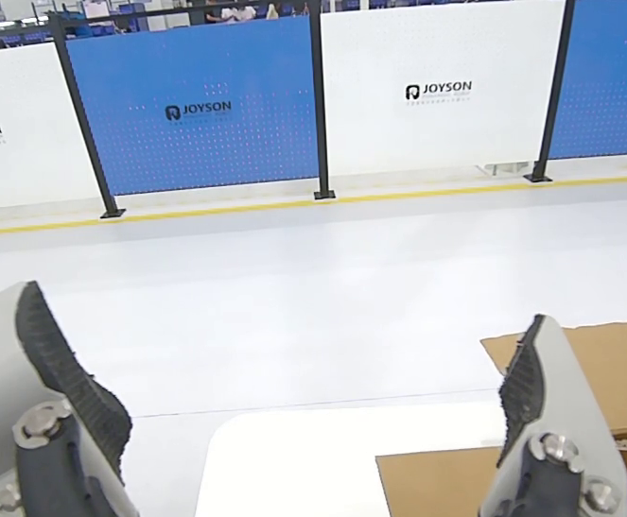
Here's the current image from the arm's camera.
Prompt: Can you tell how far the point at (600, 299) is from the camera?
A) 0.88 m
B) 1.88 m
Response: B

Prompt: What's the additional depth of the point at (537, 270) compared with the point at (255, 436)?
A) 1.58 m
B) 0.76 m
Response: A

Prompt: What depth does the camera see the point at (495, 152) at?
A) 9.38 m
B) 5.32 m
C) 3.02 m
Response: C

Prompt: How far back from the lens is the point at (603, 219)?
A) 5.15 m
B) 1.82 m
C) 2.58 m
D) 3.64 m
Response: C

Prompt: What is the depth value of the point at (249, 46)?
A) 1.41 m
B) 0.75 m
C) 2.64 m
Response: C

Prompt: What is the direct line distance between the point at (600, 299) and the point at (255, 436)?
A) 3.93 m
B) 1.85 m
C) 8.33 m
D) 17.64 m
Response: B

